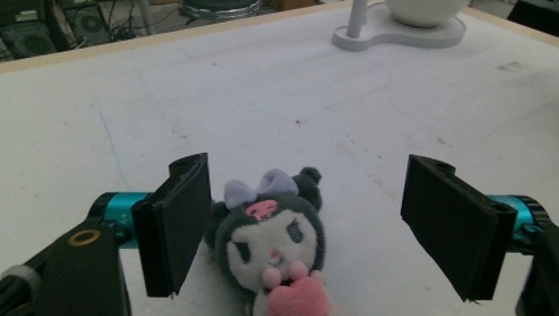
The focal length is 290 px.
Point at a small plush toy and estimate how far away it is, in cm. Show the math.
Location: (264, 235)
Opposite edges: (213, 248), (324, 241)
Size in pixels = √((324 − 213)² + (248 − 241)²) = 111 px
Actual size ≈ 6.1 cm
Depth = focal length × actual size / size in pixels = 290 × 6.1 / 111 = 15.9 cm
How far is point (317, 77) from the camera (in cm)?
36.1
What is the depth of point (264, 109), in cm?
30.7
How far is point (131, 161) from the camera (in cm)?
24.5
